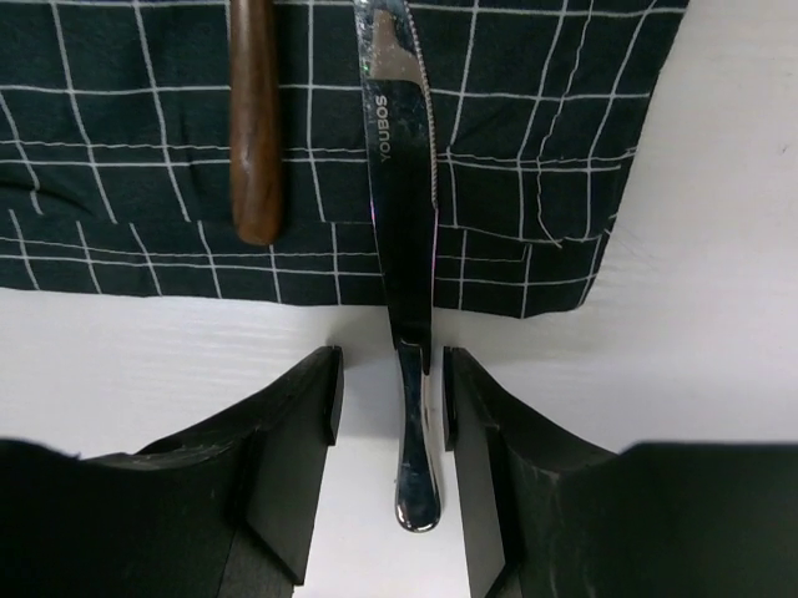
The depth at the knife located at (397,99) is 10.4 cm.
Measured left/right from the fingertips, the knife located at (397,99) sits 0.3 cm right.
